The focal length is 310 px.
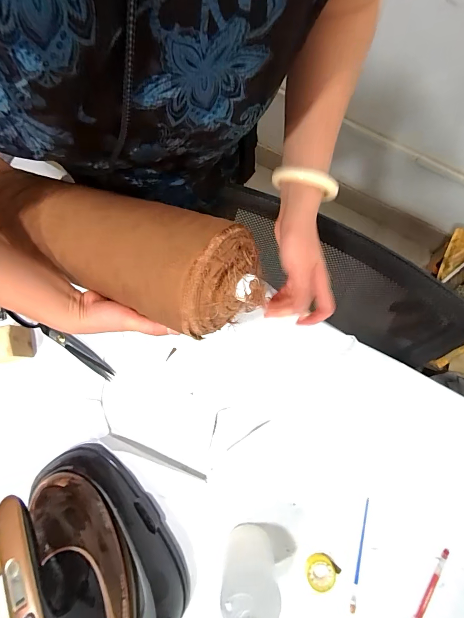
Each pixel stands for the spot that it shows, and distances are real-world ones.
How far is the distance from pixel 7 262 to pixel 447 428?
2.214 ft

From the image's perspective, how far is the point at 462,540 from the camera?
19.88 inches

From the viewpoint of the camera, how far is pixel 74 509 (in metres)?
0.454

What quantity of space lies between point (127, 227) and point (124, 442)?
1.216 feet

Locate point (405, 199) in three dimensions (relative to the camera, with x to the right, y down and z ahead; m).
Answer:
(0.665, -0.420, 1.205)

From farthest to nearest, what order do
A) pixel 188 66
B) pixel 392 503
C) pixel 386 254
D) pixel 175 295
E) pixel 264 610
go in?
pixel 392 503
pixel 386 254
pixel 264 610
pixel 175 295
pixel 188 66

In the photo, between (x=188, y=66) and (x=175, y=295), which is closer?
(x=188, y=66)

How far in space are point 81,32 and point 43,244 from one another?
282mm

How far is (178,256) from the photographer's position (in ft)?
0.991

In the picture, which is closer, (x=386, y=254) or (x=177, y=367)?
(x=386, y=254)

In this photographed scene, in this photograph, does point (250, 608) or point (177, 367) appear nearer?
point (250, 608)

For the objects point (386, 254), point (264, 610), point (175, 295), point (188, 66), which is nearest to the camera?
point (188, 66)

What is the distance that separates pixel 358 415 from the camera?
0.545 metres

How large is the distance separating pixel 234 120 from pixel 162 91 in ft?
0.197

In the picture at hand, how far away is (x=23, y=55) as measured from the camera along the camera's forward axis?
0.154m

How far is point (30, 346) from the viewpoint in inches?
22.08

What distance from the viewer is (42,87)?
0.568ft

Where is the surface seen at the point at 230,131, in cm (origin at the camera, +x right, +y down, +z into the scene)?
(-0.1, -14.5, 25.6)

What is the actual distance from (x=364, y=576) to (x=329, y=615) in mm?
79

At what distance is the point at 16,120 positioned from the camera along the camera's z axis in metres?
0.205

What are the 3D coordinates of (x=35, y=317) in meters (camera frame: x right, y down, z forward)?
(-0.214, 0.009, 0.343)

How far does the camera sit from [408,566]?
50.3 centimetres

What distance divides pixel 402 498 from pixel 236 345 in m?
0.371
